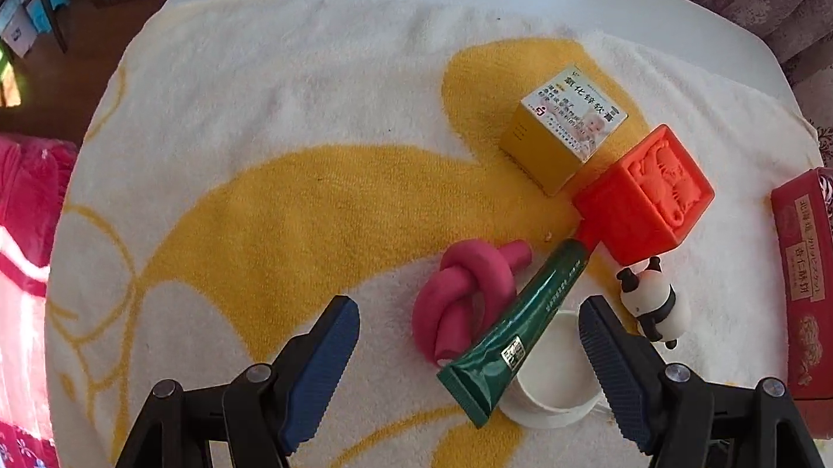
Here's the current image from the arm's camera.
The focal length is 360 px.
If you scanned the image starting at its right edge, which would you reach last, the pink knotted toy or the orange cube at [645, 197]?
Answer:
the pink knotted toy
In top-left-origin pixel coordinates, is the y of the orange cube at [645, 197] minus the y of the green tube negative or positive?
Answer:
negative
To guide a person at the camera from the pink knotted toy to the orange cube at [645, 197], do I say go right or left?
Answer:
right
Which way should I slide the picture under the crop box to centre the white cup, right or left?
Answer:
left
